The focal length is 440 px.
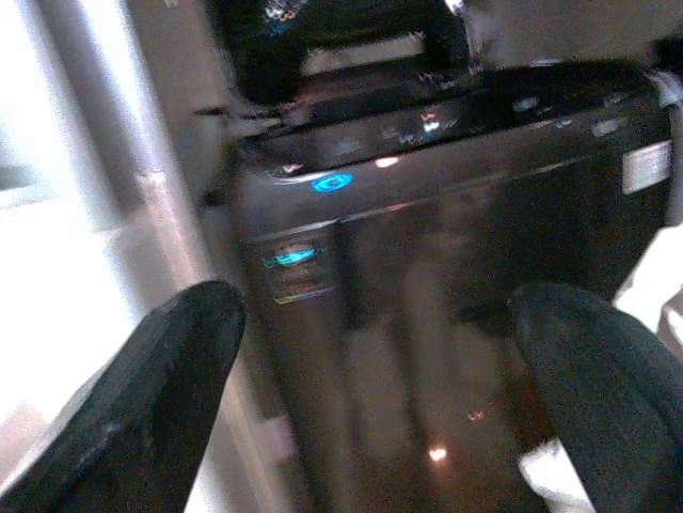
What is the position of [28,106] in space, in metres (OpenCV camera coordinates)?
(-0.161, -0.077, 0.218)

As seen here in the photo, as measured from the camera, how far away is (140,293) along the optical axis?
0.839 ft

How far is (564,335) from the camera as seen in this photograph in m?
0.080

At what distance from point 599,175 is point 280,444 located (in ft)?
1.697

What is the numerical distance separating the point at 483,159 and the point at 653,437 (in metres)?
0.440

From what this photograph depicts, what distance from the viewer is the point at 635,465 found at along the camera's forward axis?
6.5 cm

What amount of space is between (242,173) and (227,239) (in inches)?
2.58

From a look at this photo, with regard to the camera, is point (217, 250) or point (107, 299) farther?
point (217, 250)

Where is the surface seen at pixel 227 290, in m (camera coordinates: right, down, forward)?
(-0.026, 0.007, 0.096)

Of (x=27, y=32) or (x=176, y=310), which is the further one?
(x=27, y=32)

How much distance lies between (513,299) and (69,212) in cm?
23.0

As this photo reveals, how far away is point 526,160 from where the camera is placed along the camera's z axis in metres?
0.490

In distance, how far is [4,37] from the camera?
0.674ft

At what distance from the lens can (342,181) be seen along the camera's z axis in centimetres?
42.1

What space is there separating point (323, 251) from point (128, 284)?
22.1cm

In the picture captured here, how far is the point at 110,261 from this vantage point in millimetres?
233

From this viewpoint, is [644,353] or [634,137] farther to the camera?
[634,137]

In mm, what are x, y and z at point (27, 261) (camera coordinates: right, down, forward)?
(-165, 2, 222)

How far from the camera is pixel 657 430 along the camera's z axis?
6.1cm

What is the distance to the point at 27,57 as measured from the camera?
0.211 m

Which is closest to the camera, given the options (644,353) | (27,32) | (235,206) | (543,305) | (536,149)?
(644,353)

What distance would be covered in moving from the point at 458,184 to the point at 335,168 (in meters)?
0.139

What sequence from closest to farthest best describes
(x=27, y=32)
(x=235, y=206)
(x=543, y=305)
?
(x=543, y=305) → (x=27, y=32) → (x=235, y=206)
